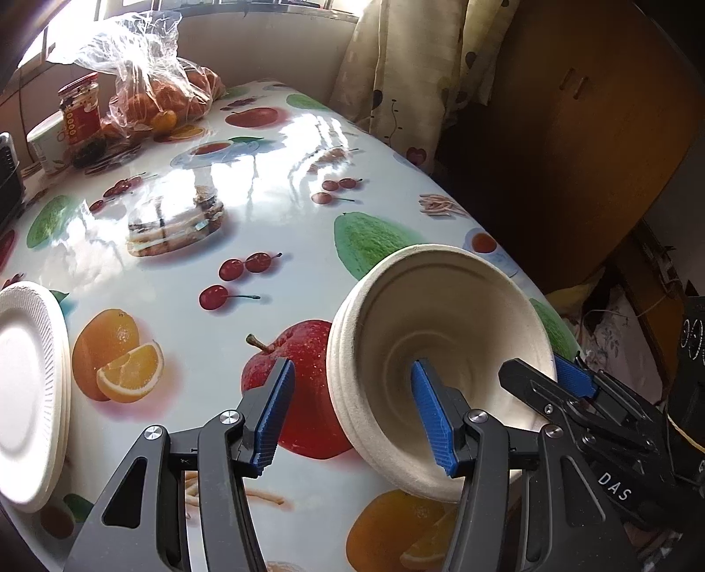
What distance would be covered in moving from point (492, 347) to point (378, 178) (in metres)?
0.22

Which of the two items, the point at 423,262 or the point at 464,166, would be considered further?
the point at 464,166

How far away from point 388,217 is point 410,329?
13.7cm

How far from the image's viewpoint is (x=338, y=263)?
0.21m

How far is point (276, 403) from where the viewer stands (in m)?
0.09

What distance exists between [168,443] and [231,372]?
0.278 feet

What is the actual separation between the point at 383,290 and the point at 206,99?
0.42 meters

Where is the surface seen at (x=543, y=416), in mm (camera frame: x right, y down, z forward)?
(103, 65, 106)

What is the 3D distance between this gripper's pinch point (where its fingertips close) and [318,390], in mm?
34

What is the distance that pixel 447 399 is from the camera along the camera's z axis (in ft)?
0.28

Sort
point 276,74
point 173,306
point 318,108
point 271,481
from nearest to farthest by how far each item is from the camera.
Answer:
1. point 271,481
2. point 173,306
3. point 318,108
4. point 276,74

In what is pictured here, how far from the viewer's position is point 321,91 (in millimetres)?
590

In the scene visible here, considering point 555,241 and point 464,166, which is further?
point 464,166

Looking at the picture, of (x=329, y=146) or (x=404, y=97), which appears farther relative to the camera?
(x=404, y=97)

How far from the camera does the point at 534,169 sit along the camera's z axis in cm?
65.3

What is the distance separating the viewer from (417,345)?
15.7 centimetres

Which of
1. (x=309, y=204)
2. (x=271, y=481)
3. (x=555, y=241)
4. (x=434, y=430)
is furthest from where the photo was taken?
(x=555, y=241)

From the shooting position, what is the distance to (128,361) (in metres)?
0.12

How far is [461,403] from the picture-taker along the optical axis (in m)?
0.08

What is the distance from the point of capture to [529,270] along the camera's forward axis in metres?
0.80

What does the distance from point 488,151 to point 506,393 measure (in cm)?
91.7

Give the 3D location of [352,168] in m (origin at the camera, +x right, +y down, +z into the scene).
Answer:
(0.002, -0.146, 0.287)

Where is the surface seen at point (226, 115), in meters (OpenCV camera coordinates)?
(-0.199, -0.289, 0.329)

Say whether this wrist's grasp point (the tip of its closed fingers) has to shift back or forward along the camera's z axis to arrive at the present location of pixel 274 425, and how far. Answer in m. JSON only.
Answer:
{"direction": "back", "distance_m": 0.048}

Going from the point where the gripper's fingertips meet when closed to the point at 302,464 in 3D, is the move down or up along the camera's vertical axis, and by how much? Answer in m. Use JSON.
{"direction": "down", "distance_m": 0.057}

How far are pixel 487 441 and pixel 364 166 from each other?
301 millimetres

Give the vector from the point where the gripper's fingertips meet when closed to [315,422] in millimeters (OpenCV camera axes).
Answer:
(-20, 37, 9)
